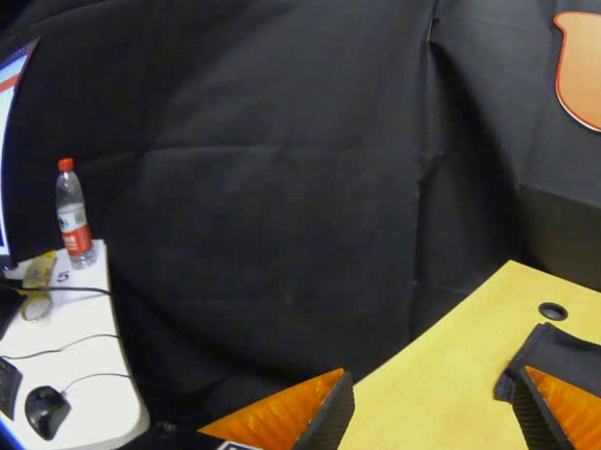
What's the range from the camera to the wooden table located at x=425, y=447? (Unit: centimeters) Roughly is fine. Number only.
25
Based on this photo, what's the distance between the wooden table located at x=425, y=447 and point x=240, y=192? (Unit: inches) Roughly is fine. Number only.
22
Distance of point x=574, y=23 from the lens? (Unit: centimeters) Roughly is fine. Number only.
38
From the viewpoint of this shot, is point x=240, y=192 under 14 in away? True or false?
False
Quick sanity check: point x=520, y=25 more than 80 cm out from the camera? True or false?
False
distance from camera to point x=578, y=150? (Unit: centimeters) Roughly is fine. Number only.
43
